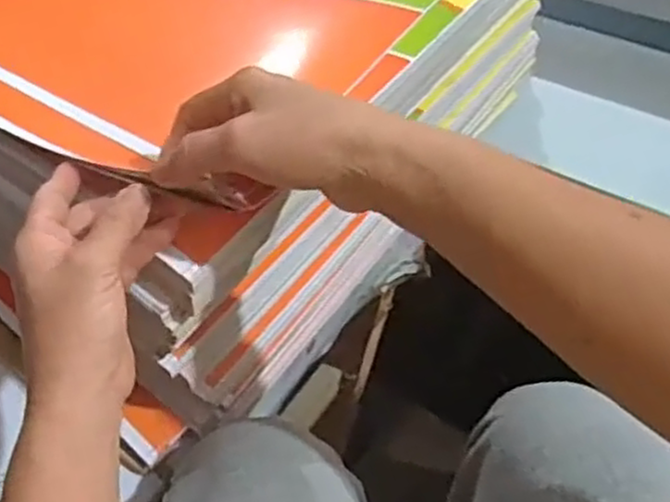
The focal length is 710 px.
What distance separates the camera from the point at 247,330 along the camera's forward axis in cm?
49.9

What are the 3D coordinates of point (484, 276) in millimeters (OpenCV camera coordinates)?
(60, 10, 337)

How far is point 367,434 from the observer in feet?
4.369

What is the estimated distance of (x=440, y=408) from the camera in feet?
4.299

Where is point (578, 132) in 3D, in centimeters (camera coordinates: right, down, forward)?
(21.7, -11.5, 73.1)

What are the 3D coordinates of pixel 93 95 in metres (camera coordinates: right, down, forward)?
(-0.174, -0.112, 0.478)

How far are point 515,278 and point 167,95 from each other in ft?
0.920

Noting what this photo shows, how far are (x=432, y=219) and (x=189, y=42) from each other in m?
0.280

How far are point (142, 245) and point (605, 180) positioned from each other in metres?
0.491

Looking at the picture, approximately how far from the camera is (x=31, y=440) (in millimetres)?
305

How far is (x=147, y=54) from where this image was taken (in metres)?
0.509

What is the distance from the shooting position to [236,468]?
419 millimetres

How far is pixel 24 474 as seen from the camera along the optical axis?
30.3 centimetres

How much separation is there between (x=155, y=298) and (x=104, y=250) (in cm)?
7.4

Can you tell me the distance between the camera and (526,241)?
0.318m

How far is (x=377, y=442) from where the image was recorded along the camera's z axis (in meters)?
1.326
